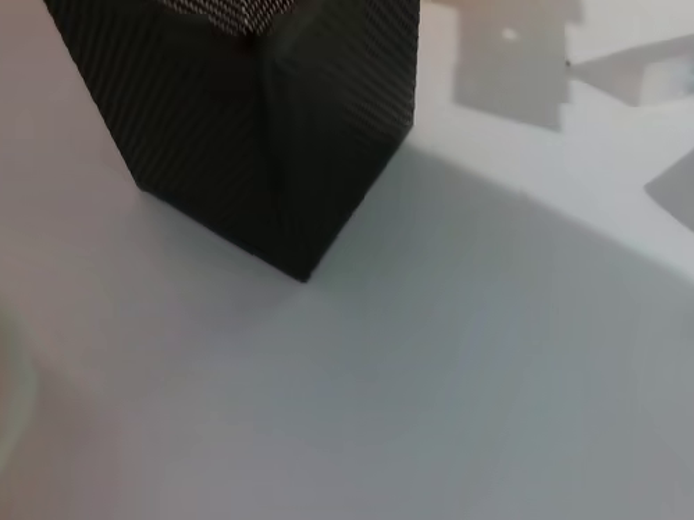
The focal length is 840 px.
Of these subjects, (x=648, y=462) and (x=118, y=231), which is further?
(x=118, y=231)

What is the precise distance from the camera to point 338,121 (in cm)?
22.7

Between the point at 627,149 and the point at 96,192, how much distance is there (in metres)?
0.178

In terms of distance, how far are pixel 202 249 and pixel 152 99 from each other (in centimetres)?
6.7

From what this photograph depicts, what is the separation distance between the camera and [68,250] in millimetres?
277

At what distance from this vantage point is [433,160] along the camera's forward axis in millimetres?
286

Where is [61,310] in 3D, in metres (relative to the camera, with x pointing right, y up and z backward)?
(-0.090, -0.016, -0.268)

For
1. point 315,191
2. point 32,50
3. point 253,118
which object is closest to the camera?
point 253,118

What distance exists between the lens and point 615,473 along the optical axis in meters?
0.238

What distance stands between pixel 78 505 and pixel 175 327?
0.192ft

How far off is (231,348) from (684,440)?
0.134 m

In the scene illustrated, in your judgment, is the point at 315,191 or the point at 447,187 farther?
the point at 447,187

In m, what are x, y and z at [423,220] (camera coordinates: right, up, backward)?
(0.025, 0.013, -0.276)

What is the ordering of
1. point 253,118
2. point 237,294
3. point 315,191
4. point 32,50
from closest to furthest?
point 253,118 → point 315,191 → point 237,294 → point 32,50

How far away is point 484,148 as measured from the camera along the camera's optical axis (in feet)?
0.942

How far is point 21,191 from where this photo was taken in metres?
0.288

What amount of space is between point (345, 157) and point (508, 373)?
80 millimetres

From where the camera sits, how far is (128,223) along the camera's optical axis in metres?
0.281

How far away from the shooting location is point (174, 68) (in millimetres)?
198

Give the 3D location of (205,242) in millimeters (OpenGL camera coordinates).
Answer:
(-46, 6, -276)

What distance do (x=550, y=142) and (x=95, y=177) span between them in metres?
0.154

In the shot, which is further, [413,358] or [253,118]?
[413,358]

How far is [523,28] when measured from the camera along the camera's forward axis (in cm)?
30.8
